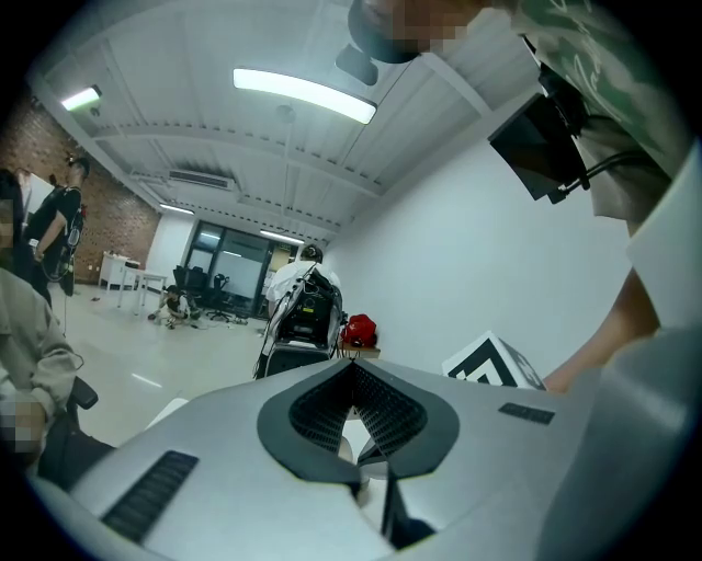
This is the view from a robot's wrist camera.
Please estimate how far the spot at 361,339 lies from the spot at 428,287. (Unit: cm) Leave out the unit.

74.9

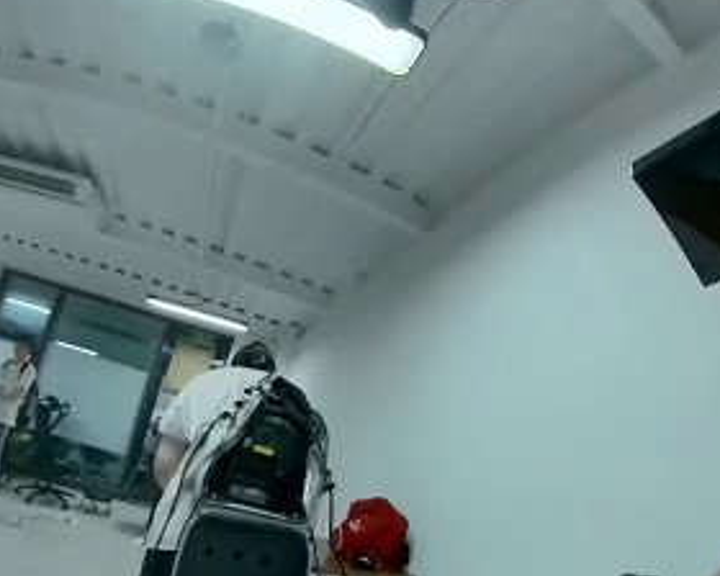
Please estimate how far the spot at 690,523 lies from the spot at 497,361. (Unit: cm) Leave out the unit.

84.8

